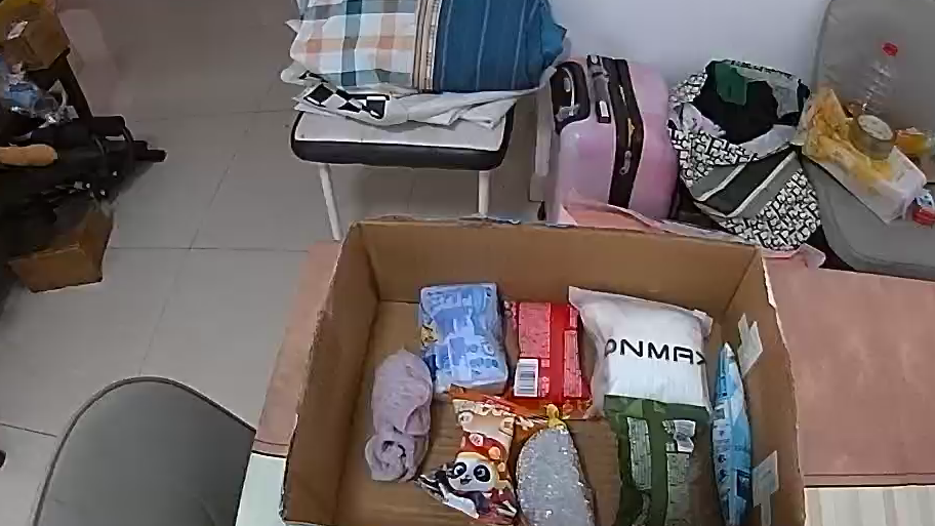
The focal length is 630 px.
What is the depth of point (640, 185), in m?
1.11
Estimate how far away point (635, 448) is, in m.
0.44
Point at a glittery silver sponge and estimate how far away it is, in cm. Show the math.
Position in the image: (557, 503)
Opposite edges: (518, 503), (584, 483)
Span in pixels = sqrt((584 - 518)^2 + (503 - 483)^2) = 69 px
Actual span: about 5.0 cm
Depth = focal length * actual span / span in pixels = 630 * 5.0 / 69 = 45.7 cm
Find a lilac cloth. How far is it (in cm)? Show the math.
Position in the image: (403, 388)
Opposite edges: (391, 480), (409, 352)
Span in pixels = sqrt((409 - 391)^2 + (480 - 352)^2) = 129 px
Actual span: about 10.1 cm
Depth = focal length * actual span / span in pixels = 630 * 10.1 / 129 = 49.3 cm
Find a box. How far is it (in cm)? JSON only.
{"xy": [72, 258], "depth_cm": 146.1}
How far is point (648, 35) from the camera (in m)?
1.14
